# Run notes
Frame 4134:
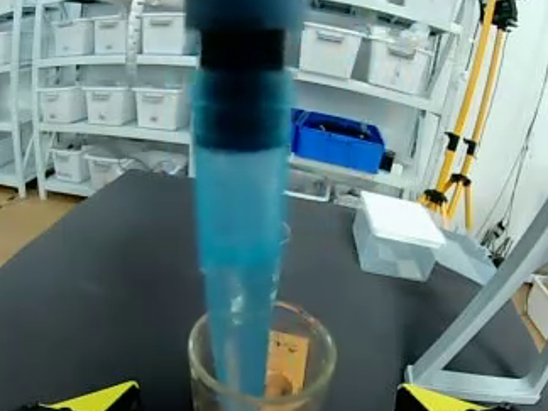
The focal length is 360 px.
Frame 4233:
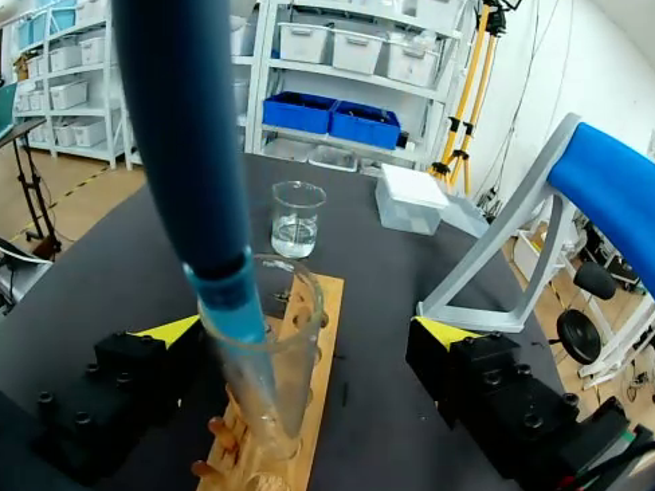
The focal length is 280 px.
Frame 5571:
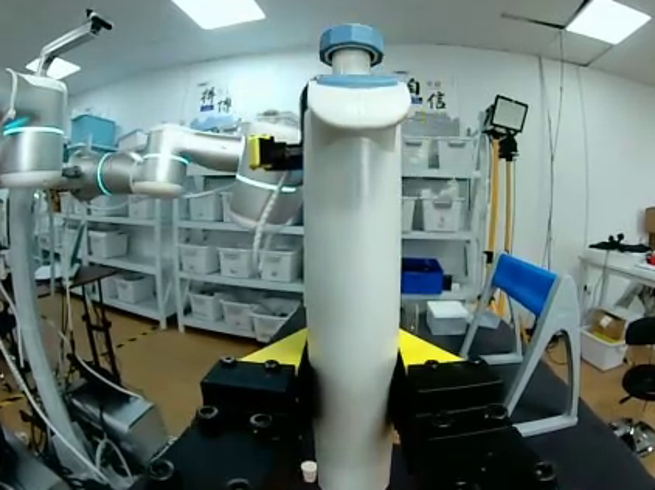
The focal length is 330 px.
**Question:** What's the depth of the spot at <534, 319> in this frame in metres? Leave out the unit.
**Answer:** 2.48

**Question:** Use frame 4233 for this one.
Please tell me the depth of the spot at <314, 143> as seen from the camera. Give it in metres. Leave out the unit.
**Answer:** 2.11

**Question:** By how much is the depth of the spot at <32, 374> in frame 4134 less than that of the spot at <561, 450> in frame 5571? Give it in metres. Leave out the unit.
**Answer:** 0.10

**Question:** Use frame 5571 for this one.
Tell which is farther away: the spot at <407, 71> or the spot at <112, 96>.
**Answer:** spot at <112, 96>

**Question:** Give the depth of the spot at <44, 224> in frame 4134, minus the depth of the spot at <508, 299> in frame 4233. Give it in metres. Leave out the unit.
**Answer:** 1.47

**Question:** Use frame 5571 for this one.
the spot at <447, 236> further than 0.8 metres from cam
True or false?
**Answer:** True.

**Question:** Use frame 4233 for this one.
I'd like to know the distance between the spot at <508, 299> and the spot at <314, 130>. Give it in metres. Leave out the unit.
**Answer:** 1.52

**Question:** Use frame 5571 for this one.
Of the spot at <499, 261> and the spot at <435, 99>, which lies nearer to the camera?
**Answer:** spot at <499, 261>

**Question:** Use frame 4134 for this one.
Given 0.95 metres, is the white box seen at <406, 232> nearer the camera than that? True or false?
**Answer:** True.

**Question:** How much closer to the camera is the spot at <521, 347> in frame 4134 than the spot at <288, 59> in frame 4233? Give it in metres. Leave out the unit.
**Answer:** 1.04

